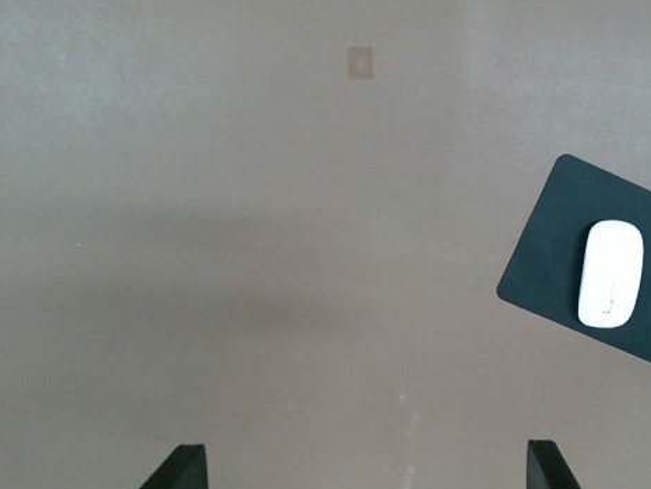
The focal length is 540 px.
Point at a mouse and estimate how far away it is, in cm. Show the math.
Pixel: (615, 245)
Opposite edges: (604, 327), (619, 221)
Span in pixels = sqrt((619 - 604)^2 + (327 - 221)^2) = 107 px
Real span ≈ 11.1 cm
Depth = focal length * real span / span in pixels = 540 * 11.1 / 107 = 56.0 cm
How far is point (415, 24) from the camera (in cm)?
52.1
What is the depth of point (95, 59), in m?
0.53
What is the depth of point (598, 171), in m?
0.54
